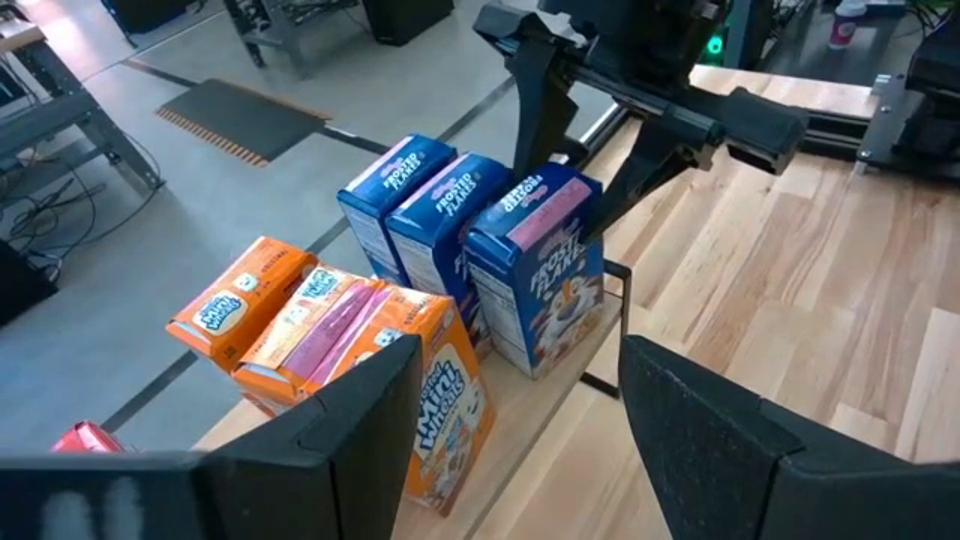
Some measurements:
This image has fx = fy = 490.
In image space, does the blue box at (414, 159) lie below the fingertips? No.
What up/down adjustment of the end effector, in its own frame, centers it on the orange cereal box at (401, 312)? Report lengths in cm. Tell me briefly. Go 3.7 cm down.
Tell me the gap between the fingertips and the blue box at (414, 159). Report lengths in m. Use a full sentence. The gap from the gripper tips to the blue box at (414, 159) is around 0.220 m.
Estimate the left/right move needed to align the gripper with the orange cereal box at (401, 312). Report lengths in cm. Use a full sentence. Seen from the wrist camera, the orange cereal box at (401, 312) is offset from the fingertips by 4.8 cm to the left.
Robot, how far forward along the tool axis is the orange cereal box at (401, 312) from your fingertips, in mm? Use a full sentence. Ignoring sideways offset, the orange cereal box at (401, 312) is ahead of the fingertips along the gripper's pointing direction by 107 mm.
